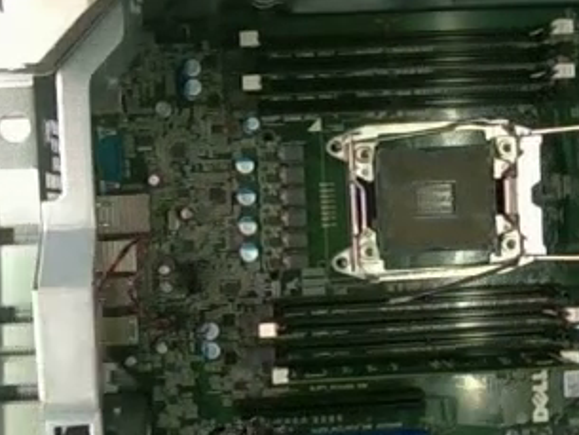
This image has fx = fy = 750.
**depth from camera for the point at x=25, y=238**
36 cm.

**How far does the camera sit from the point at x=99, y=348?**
21 cm.

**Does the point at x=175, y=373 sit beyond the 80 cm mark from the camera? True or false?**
False.

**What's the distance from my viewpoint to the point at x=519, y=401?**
38 cm.

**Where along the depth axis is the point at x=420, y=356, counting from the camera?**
37 cm.

